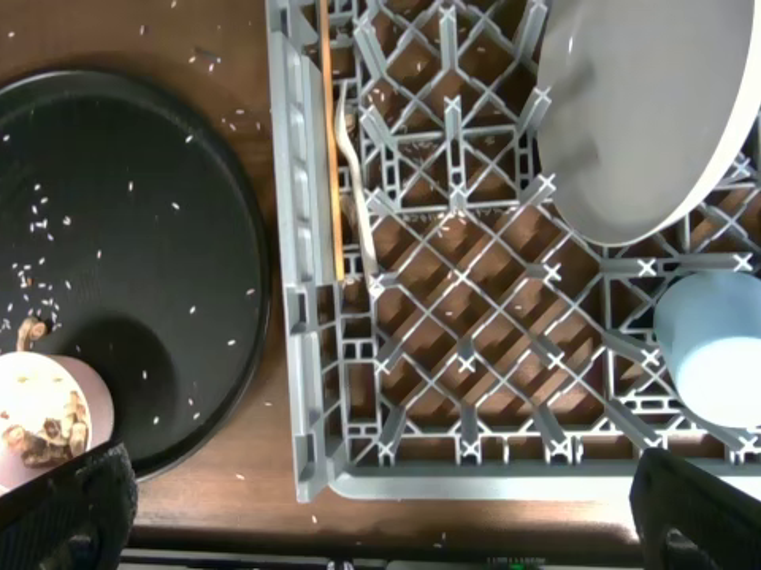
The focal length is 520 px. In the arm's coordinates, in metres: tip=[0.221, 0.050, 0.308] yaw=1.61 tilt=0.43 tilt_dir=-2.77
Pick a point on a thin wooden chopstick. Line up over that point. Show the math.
Thin wooden chopstick: at (333, 159)
Where the gripper would land: (438, 319)
Offset right in the picture: about -0.079 m
Offset up in the picture: about 0.124 m
Picture right, in the arm's axes = (cos(yaw), sin(yaw)) = (cos(1.61), sin(1.61)) = (-0.039, 0.999)
Picture up, in the arm's axes = (-sin(yaw), cos(yaw)) = (-0.999, -0.039)
Move = offset right * picture right + offset up * picture up = -0.079 * (-0.039, 0.999) + 0.124 * (-0.999, -0.039) = (-0.121, -0.084) m
Target = tip + move = (0.221, 0.050) + (-0.121, -0.084) = (0.100, -0.034) m
Distance to move = sqrt((-0.121)^2 + (-0.084)^2) = 0.147 m
Lined up before moving (within 0.02 m)? 0.147 >= 0.02, so no
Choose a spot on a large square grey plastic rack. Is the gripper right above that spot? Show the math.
Large square grey plastic rack: at (476, 301)
Where the gripper would land: (438, 319)
Offset right in the picture: about 0.030 m
Offset up in the picture: about 0.015 m
Picture right, in the arm's axes = (cos(yaw), sin(yaw)) = (cos(1.61), sin(1.61)) = (-0.039, 0.999)
Picture up, in the arm's axes = (-sin(yaw), cos(yaw)) = (-0.999, -0.039)
Move = offset right * picture right + offset up * picture up = 0.030 * (-0.039, 0.999) + 0.015 * (-0.999, -0.039) = (-0.016, 0.029) m
Target = tip + move = (0.221, 0.050) + (-0.016, 0.029) = (0.205, 0.079) m
Distance to move = sqrt((-0.016)^2 + 0.029^2) = 0.033 m
Lined up (within 0.02 m)? 0.033 >= 0.02, so no
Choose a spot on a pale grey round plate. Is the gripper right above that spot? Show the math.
Pale grey round plate: at (641, 110)
Where the gripper would land: (438, 319)
Offset right in the picture: about 0.117 m
Offset up in the picture: about 0.130 m
Picture right, in the arm's axes = (cos(yaw), sin(yaw)) = (cos(1.61), sin(1.61)) = (-0.039, 0.999)
Picture up, in the arm's axes = (-sin(yaw), cos(yaw)) = (-0.999, -0.039)
Move = offset right * picture right + offset up * picture up = 0.117 * (-0.039, 0.999) + 0.130 * (-0.999, -0.039) = (-0.134, 0.112) m
Target = tip + move = (0.221, 0.050) + (-0.134, 0.112) = (0.087, 0.162) m
Distance to move = sqrt((-0.134)^2 + 0.112^2) = 0.175 m
Lined up (within 0.02 m)? 0.175 >= 0.02, so no
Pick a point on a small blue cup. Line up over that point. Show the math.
Small blue cup: at (725, 344)
Where the gripper would land: (438, 319)
Offset right in the picture: about 0.161 m
Offset up in the picture: about -0.001 m
Picture right, in the arm's axes = (cos(yaw), sin(yaw)) = (cos(1.61), sin(1.61)) = (-0.039, 0.999)
Picture up, in the arm's axes = (-sin(yaw), cos(yaw)) = (-0.999, -0.039)
Move = offset right * picture right + offset up * picture up = 0.161 * (-0.039, 0.999) + (-0.001) * (-0.999, -0.039) = (-0.005, 0.161) m
Target = tip + move = (0.221, 0.050) + (-0.005, 0.161) = (0.216, 0.211) m
Distance to move = sqrt((-0.005)^2 + 0.161^2) = 0.161 m
Lined up before moving (within 0.02 m)? 0.161 >= 0.02, so no
